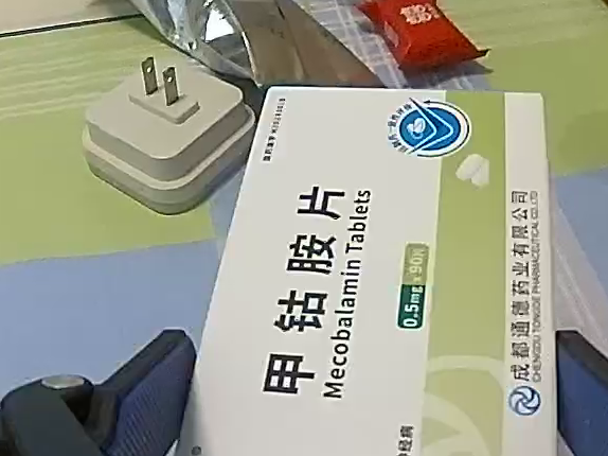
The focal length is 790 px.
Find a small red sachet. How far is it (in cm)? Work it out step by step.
Position in the image: (426, 40)
Edge pixels: (391, 50), (444, 14)
Apparent size = sqrt((444 - 391)^2 + (50 - 14)^2) = 64 px
Physical size ≈ 3.3 cm
Depth = focal length * physical size / apparent size = 790 * 3.3 / 64 = 40.7 cm
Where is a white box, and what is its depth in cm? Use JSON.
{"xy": [373, 408], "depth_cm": 13.7}
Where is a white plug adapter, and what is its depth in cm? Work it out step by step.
Position in the image: (166, 132)
Edge pixels: (113, 185), (221, 80)
Apparent size = sqrt((221 - 113)^2 + (185 - 80)^2) = 151 px
Physical size ≈ 6.5 cm
Depth = focal length * physical size / apparent size = 790 * 6.5 / 151 = 34.0 cm
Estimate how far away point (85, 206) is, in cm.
32.6
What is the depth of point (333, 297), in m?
0.153
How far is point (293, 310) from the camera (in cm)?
15.2
